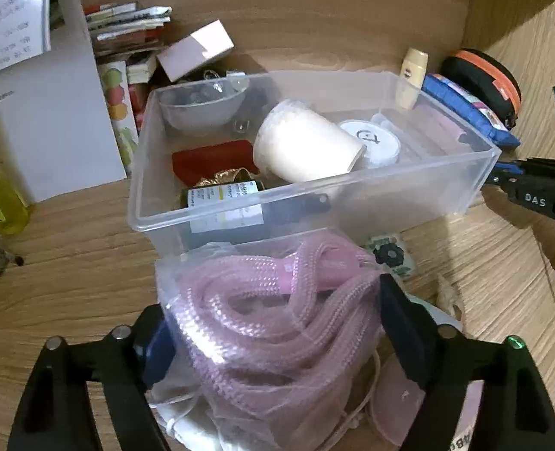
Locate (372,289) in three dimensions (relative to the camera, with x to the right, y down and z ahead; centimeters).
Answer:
(4.0, 2.7, 10.4)

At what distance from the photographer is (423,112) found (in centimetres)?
22.4

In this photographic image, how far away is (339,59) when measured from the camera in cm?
32.3

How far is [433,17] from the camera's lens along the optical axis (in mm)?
282

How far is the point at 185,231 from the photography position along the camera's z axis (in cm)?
10.9

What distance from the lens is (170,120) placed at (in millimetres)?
226

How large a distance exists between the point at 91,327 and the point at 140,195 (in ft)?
0.342

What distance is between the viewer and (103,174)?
214mm

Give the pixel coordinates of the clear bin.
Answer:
[371,187]

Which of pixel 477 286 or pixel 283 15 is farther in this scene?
pixel 283 15

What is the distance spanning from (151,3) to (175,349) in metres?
0.333

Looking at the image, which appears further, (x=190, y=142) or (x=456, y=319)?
(x=190, y=142)

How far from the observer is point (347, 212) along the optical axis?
0.146 m

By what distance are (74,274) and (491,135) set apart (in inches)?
18.46

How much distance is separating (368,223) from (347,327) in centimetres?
9.5

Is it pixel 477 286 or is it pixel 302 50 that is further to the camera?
pixel 302 50

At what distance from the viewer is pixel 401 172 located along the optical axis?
13.1 centimetres

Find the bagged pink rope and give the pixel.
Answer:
[272,333]

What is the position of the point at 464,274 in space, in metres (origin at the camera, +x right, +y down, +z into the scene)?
(0.149, 0.042, 0.171)
